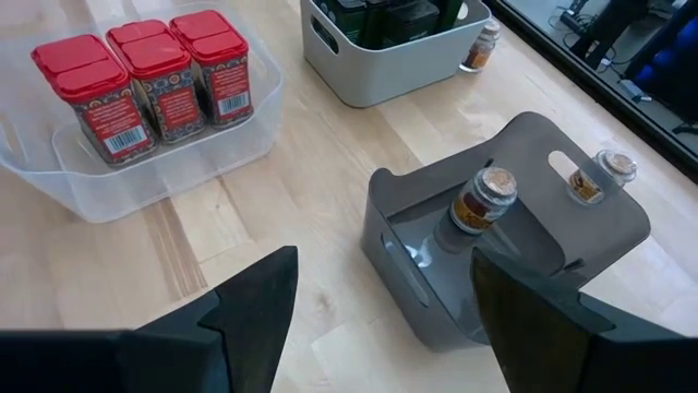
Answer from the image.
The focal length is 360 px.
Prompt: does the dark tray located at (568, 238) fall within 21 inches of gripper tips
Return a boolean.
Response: true

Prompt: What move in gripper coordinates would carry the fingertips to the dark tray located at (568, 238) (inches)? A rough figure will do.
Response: It's 8 inches right, 4 inches down and 8 inches forward.

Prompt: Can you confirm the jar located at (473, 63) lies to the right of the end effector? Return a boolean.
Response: true

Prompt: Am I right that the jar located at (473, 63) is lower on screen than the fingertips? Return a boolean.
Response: False.

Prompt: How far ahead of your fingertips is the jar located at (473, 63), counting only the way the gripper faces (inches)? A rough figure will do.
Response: That'd be 16 inches.

